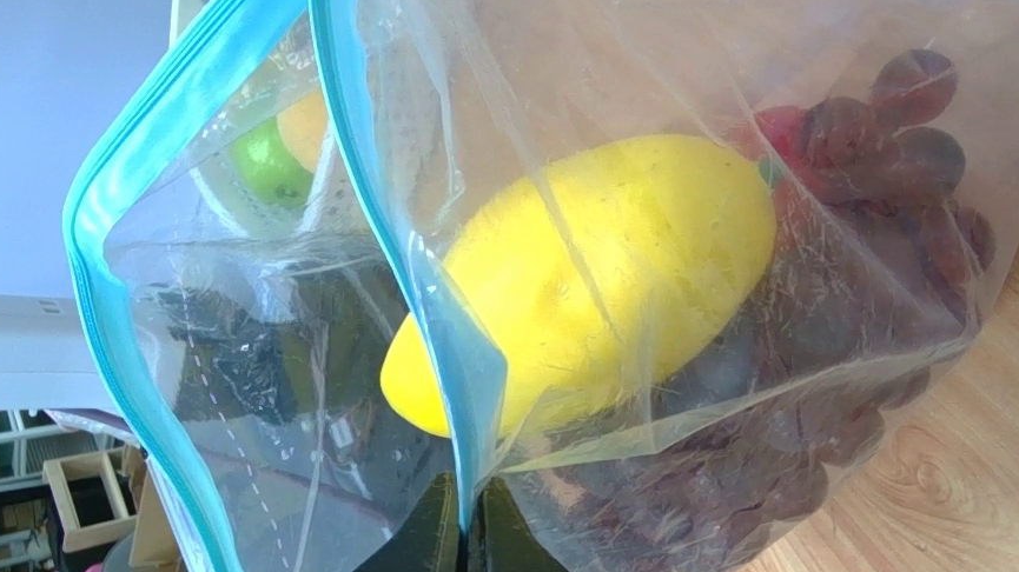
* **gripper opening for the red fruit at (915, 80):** 2.5 centimetres
